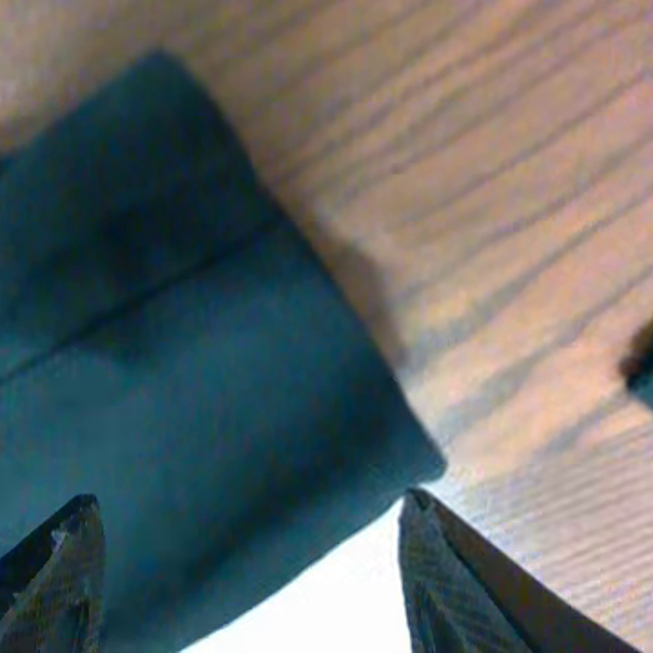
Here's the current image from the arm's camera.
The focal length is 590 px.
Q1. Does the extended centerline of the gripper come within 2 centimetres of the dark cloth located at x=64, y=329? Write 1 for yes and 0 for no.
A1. 0

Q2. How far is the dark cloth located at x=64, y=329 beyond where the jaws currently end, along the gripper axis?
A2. about 5.6 centimetres

